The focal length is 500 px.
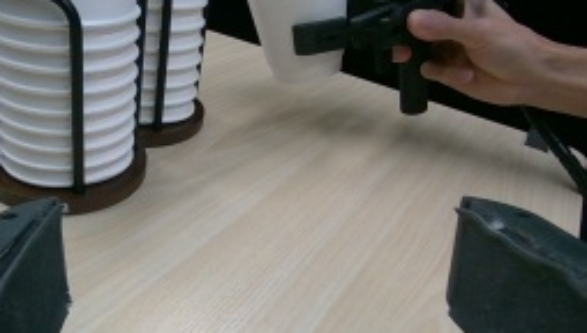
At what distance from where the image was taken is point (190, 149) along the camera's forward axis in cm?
38.2

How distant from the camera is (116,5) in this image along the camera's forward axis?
0.854ft

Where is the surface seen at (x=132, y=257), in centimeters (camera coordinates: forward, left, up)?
(26.4, 8.8, -5.0)

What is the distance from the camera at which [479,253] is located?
0.310 feet

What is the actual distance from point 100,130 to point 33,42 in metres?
0.06

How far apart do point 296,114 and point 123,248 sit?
9.68 inches

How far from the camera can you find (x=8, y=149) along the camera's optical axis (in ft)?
0.90

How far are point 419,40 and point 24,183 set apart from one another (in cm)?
31.6

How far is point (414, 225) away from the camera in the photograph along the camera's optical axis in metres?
0.35

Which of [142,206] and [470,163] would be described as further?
[470,163]

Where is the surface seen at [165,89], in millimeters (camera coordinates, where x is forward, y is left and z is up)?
(361, 94, 57)

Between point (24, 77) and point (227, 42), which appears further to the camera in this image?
point (227, 42)

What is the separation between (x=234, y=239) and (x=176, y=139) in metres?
0.12

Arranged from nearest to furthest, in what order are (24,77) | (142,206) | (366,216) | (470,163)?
1. (24,77)
2. (142,206)
3. (366,216)
4. (470,163)

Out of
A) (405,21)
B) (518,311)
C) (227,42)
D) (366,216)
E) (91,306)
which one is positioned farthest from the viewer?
(227,42)

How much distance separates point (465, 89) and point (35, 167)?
1.091ft

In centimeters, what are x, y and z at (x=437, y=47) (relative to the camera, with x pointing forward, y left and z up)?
(43.3, -11.5, 9.6)

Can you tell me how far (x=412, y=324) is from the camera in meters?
0.27

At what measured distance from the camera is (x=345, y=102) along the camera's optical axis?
20.64 inches

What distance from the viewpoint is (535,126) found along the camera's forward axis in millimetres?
454

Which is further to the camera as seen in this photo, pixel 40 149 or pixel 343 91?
pixel 343 91

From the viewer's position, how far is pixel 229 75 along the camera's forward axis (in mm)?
536

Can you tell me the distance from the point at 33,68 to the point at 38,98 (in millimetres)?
17
